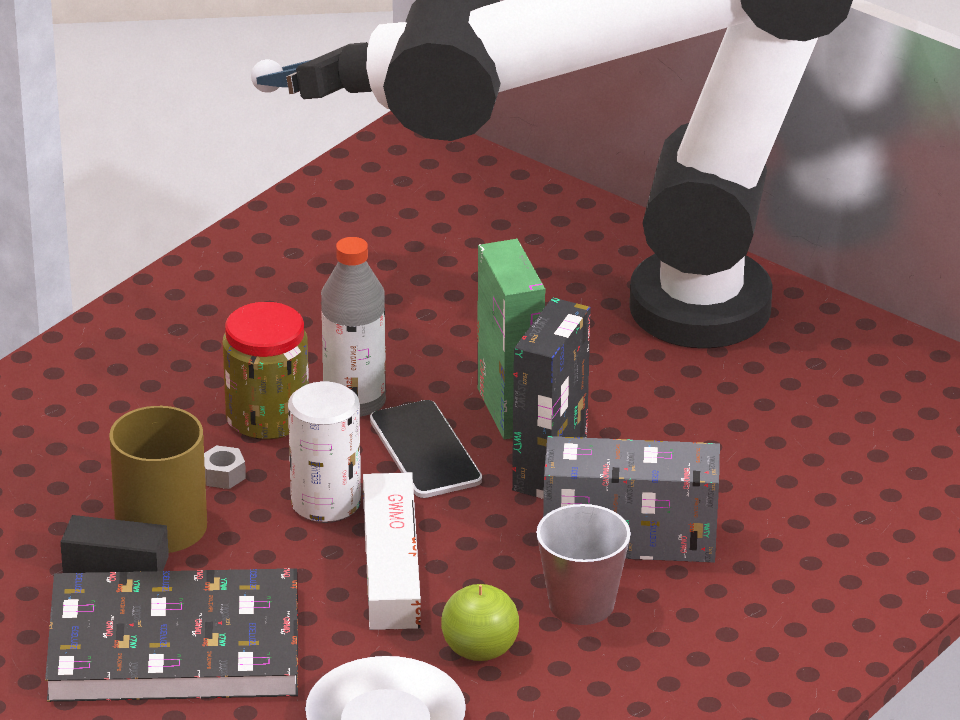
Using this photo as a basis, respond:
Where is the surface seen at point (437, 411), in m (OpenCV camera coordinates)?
(-0.041, 0.050, 3.730)

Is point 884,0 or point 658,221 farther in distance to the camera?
point 884,0

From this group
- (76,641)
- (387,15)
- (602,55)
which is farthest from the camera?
(387,15)

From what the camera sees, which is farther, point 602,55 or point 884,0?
point 884,0

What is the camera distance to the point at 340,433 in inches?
139.30

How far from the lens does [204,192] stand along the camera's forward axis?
548.9cm

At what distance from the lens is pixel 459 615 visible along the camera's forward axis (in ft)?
11.157

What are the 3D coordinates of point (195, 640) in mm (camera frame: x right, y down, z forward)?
(-254, 250, 3417)

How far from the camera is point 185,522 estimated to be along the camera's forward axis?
3.549 metres

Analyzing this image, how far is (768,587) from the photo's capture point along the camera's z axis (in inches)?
138.68

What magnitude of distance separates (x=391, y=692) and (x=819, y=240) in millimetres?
784

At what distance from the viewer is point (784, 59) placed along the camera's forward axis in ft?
12.006

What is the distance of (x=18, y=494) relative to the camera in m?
3.632

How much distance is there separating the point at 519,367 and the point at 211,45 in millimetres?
2364

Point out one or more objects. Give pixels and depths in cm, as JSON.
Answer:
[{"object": "phone", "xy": [426, 448], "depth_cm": 368.1}, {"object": "cup", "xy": [582, 561], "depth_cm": 341.9}]

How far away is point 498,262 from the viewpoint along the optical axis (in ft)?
11.981

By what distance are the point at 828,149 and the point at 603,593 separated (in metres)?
0.617

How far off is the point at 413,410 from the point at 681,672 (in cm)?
45.6
